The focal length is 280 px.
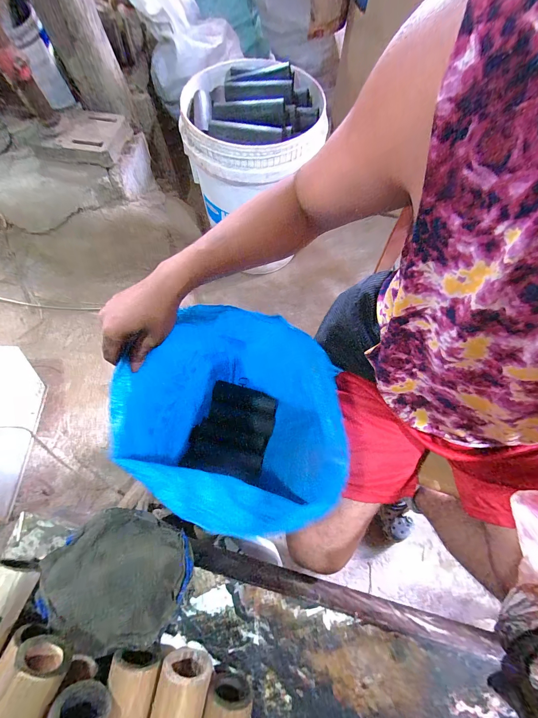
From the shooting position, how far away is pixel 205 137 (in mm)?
688

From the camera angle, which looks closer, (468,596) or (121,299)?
(121,299)

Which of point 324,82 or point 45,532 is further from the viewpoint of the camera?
point 324,82

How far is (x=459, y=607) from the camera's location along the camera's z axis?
2.547ft

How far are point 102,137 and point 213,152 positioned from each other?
379 mm

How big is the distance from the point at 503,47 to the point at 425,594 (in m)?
1.09

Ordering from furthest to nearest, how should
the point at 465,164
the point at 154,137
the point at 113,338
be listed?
the point at 154,137 → the point at 113,338 → the point at 465,164

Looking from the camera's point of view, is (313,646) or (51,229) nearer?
(313,646)

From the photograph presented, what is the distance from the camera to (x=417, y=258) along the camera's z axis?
0.23 meters

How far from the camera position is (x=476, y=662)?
0.33 metres

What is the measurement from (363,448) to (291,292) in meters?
0.78

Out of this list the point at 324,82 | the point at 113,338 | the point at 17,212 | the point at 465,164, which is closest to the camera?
the point at 465,164

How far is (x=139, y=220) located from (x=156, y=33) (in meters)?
0.54

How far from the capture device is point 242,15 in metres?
0.99

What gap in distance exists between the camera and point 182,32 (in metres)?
0.85

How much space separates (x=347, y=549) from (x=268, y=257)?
1.421 ft

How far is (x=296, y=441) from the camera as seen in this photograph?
1.611ft

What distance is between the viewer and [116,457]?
0.34m

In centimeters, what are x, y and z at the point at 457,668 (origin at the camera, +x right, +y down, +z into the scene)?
(21.8, 35.7, 32.9)

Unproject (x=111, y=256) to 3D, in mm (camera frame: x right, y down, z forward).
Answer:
(-507, -331, 917)

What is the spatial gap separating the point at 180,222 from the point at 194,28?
0.55m

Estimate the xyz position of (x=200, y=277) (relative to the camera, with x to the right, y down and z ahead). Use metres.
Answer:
(-0.084, -0.101, 0.351)

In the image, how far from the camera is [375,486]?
0.43 meters
